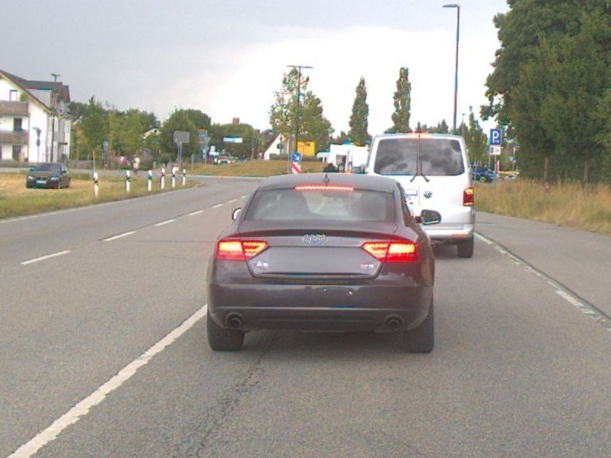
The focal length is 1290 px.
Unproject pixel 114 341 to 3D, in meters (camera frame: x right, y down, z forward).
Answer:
(-1.61, 0.90, 11.27)

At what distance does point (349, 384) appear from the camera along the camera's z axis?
908 centimetres

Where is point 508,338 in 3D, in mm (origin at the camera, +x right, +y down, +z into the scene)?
(1789, 924, 11390)

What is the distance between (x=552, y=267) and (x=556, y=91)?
123ft

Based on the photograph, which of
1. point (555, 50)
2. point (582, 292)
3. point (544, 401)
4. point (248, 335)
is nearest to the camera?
point (544, 401)

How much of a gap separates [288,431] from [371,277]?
228 cm

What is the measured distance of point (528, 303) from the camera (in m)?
14.2

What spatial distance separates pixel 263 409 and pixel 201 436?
0.90m

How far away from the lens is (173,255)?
70.7ft

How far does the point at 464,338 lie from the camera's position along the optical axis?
1138cm

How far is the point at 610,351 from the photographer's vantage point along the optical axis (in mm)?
10505

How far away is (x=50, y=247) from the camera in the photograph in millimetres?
23549

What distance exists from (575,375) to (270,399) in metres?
2.41

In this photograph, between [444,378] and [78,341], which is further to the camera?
[78,341]

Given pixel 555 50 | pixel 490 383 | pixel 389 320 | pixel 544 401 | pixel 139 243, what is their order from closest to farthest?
pixel 544 401 < pixel 490 383 < pixel 389 320 < pixel 139 243 < pixel 555 50

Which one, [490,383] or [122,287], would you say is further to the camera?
[122,287]

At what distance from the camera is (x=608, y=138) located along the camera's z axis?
48390 mm

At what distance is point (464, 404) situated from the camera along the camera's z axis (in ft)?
26.9

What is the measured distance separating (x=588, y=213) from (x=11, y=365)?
97.0 ft

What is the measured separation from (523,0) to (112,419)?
2697 inches

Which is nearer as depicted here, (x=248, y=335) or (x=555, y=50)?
(x=248, y=335)

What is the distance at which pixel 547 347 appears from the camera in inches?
427

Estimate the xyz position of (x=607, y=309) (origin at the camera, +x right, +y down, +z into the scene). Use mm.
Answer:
(3251, 835, 13776)
